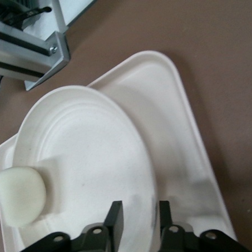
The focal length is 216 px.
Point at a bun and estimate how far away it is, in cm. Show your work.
Pixel: (20, 195)
Endpoints: (12, 167), (31, 221)
Span in the image = √((31 - 12)² + (221 - 167)²) = 57 px
Physical span ≈ 6.0 cm
Distance = focal length · physical span / span in the image = 216 · 6.0 / 57 = 22.7 cm
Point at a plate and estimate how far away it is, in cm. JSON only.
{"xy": [86, 156], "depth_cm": 22.1}
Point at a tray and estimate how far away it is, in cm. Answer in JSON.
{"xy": [185, 161], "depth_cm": 17.5}
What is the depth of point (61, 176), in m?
0.238
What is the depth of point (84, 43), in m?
0.246
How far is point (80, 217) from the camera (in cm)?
21.9
